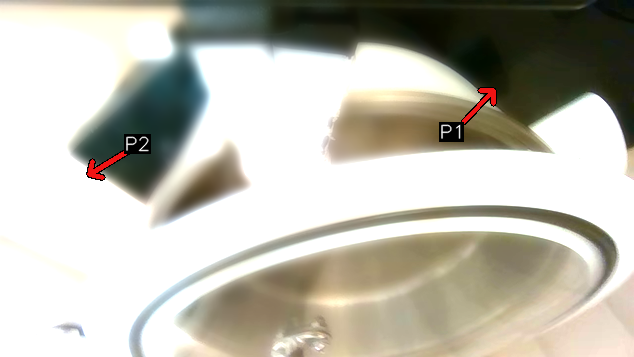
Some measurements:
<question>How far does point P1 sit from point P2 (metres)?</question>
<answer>0.393 m.</answer>
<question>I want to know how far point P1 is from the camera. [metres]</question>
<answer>0.280 m.</answer>
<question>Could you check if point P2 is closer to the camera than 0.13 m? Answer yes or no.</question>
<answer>No.</answer>
